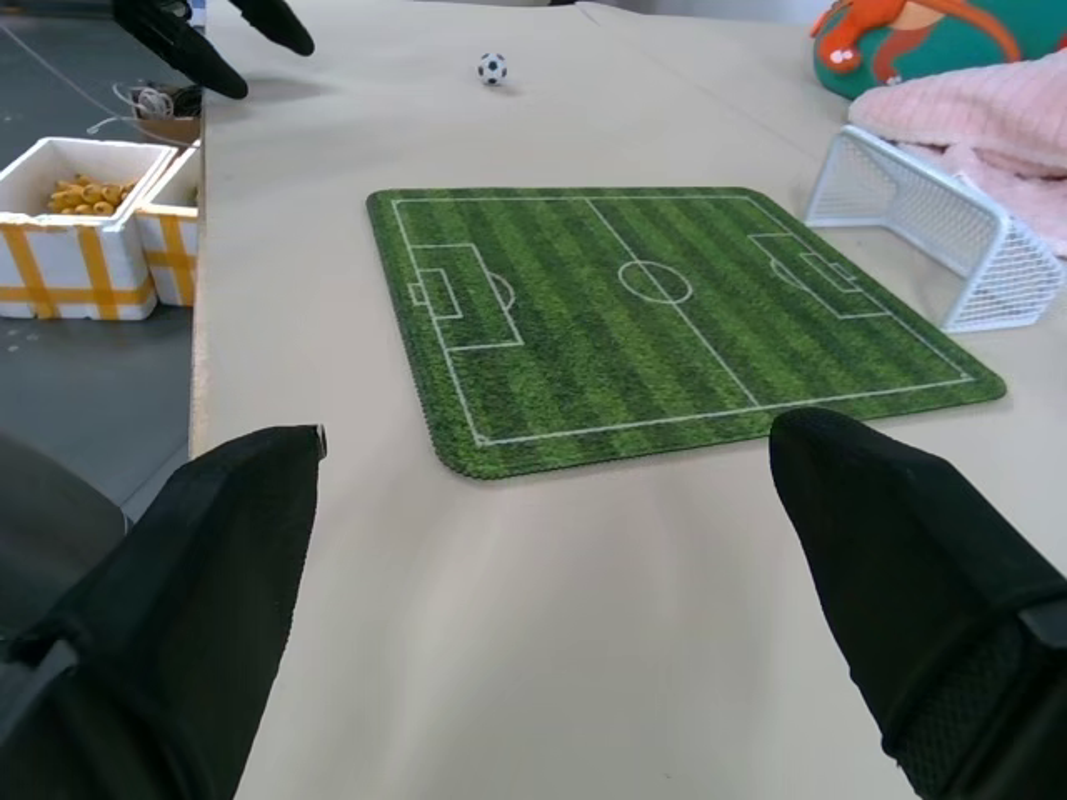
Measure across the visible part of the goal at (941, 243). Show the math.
True span ≈ 12.8 cm
Opposite edges: (826, 155), (1038, 318)
Span in the image = √((1038 - 826)² + (318 - 155)²) = 267 px
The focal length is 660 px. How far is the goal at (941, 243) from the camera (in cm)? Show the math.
Distance from the camera = focal length · true span / span in the image = 660 · 12.8 / 267 = 31.6 cm
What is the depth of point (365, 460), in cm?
19.5
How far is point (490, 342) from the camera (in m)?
0.247
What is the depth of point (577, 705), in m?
0.144
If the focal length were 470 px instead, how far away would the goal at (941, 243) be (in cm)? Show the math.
Distance from the camera = focal length · true span / span in the image = 470 · 12.8 / 267 = 22.5 cm
